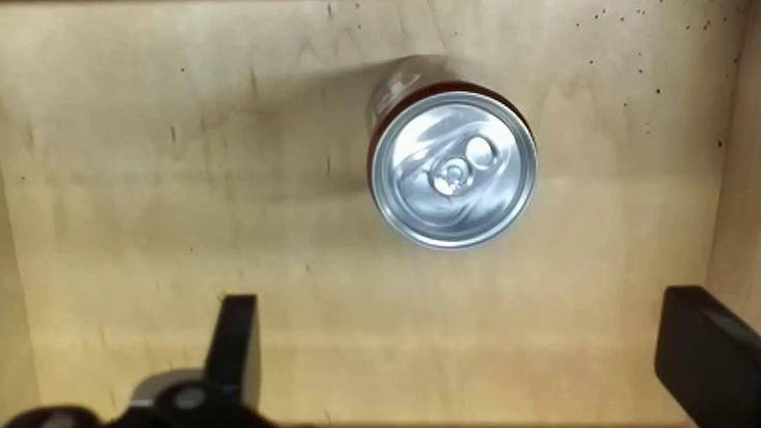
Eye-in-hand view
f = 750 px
Query: What's the can seen at (x=452, y=148)'s width? Roughly is fine.
Result: 5 cm
Query: Depth estimate for the can seen at (x=452, y=148), please. Roughly is fine.
Result: 24 cm
